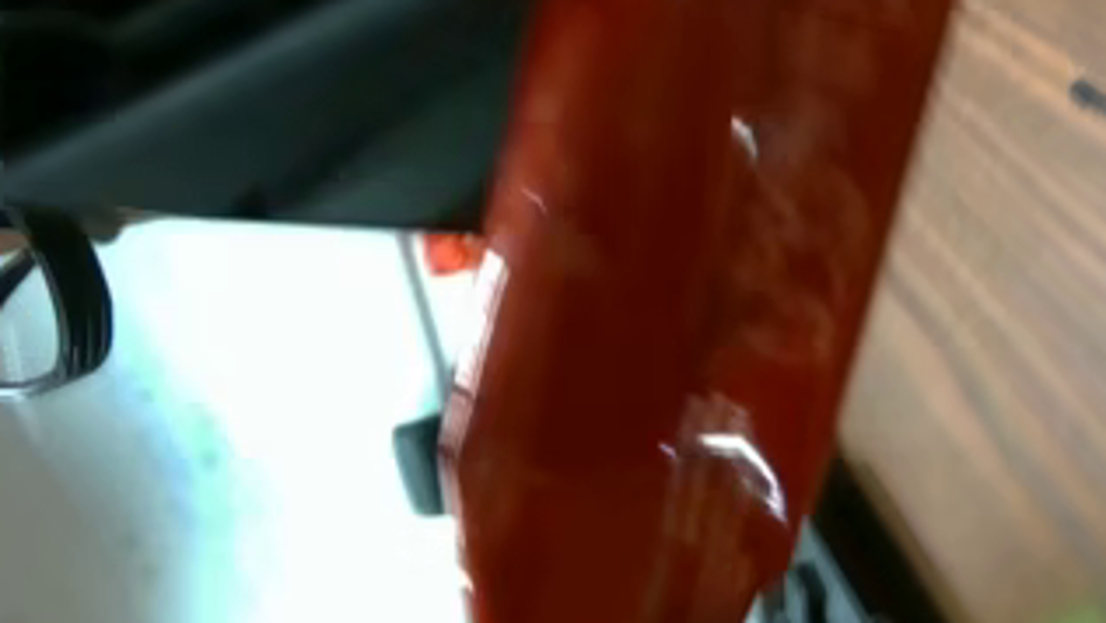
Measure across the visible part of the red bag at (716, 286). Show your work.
Real size ≈ 2.8 cm
Edge pixels: (492, 216), (859, 331)
Size in the image = √((859 - 492)² + (331 - 216)²) = 385 px
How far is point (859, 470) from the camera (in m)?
0.436
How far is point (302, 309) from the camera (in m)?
2.493
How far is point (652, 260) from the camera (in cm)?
7.6
